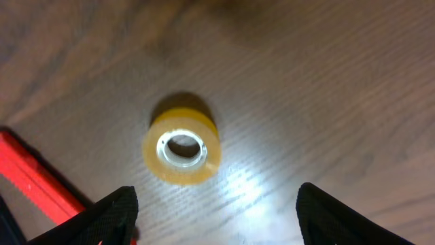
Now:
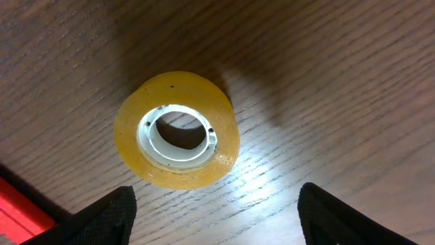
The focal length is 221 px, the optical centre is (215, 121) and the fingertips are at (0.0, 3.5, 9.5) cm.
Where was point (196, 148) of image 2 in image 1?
[193, 158]
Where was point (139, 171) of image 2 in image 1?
[156, 174]
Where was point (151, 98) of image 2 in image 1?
[166, 126]
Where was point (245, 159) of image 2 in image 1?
[227, 165]
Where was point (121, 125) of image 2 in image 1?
[147, 144]
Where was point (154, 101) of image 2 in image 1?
[167, 128]
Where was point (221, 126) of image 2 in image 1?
[210, 144]
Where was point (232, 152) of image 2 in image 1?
[217, 160]
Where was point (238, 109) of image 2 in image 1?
[221, 132]
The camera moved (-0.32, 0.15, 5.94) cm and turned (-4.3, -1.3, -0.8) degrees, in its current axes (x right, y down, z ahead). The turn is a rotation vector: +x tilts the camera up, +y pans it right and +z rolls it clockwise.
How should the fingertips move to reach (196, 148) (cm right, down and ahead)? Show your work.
Same point in image 1: (193, 158)
Lens distortion: small
Corrected for the turn = (193, 158) rotated by (4.3, 1.3, 0.8) degrees = (198, 141)
Shift in y = 141 − 148 = -7 px, too small to triangulate
Depth ≈ 11.3 cm
Right of the camera = (x − centre x) × depth ÷ focal length = (196 − 215) × 11.3 ÷ 221 = -1.0 cm
Down from the camera = (y − centre y) × depth ÷ focal length = (148 − 121) × 11.3 ÷ 221 = 1.4 cm
From the fingertips = (right, down, depth) − fingertips = (-1.0, 1.4, 11.3) − (0.0, 3.5, 9.5) = (-1.0, -2.1, 1.8) cm
Between the fingers? no
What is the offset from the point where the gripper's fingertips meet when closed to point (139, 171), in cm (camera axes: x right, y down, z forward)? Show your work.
Same point in image 1: (156, 174)
Lens distortion: small
Corrected for the turn = (156, 174) rotated by (4.3, 1.3, 0.8) degrees = (162, 156)
Shift in x = 162 − 139 = 23 px
Pixels from centre = 162 − 215 = -53 px
Depth = (focal length × move right − pixels from centre × move ahead) ÷ shift = (221 × (-0.32) − (-53) × 5.94) ÷ 23 = (-70.72 − (-314.82)) ÷ 23 = 244.1 ÷ 23 = 10.6 cm
Right of the camera = (x − centre x) × depth ÷ focal length = (139 − 215) × 10.6 ÷ 221 = -3.6 cm
Down from the camera = (y − centre y) × depth ÷ focal length = (171 − 121) × 10.6 ÷ 221 = 2.4 cm
From the fingertips = (right, down, depth) − fingertips = (-3.6, 2.4, 10.6) − (0.0, 3.5, 9.5) = (-3.6, -1.1, 1.1) cm
Between the fingers? maybe
